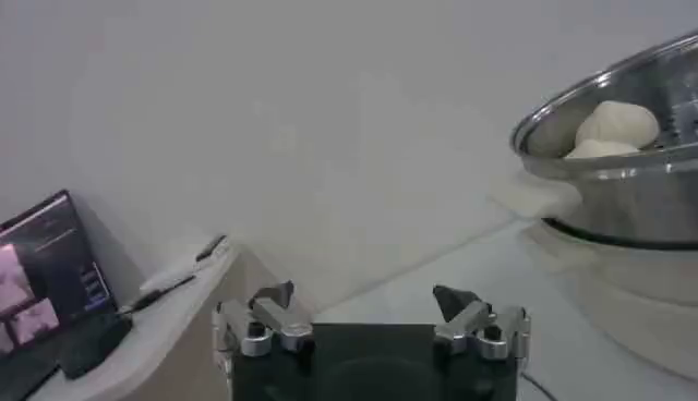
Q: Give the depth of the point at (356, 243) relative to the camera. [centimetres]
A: Close to 69.1 cm.
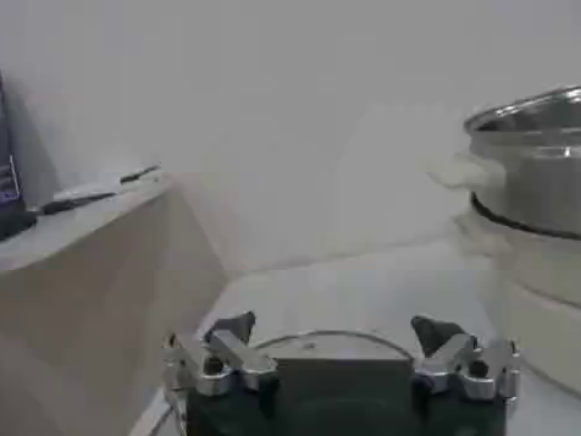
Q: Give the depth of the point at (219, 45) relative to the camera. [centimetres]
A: Close to 68.6 cm.
